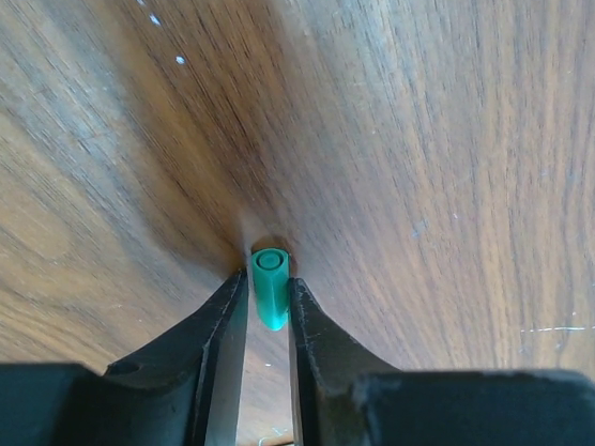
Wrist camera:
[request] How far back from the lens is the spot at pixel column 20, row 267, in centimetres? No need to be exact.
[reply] Around 13 centimetres.
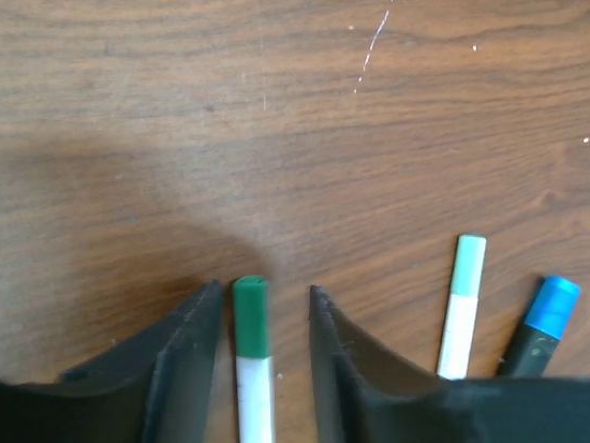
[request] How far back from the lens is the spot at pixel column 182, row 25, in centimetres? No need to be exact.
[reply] Around 14 centimetres.
